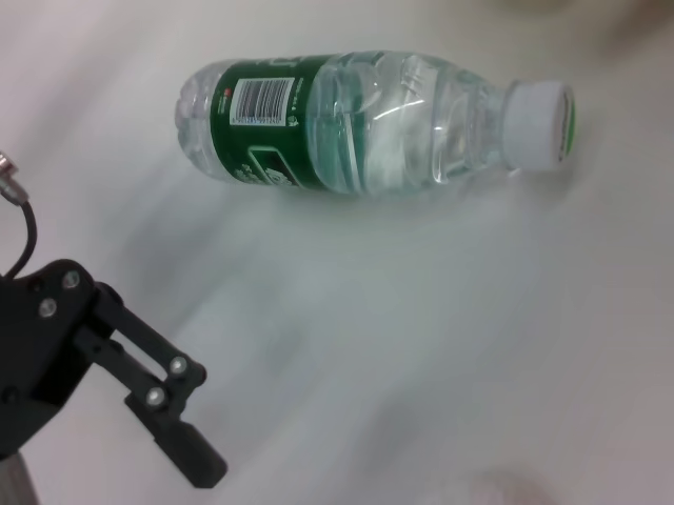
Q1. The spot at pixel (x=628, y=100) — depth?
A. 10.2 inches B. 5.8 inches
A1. A

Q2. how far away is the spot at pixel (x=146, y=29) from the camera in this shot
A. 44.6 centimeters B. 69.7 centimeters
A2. A

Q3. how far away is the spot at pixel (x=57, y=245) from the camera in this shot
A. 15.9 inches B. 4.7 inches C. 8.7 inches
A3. A

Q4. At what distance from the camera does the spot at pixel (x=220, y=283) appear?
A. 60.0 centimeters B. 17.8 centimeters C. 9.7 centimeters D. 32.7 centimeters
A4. D

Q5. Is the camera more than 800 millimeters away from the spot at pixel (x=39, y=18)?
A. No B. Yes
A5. A

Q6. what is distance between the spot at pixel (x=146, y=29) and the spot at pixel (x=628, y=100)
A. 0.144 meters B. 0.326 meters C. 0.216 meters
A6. B

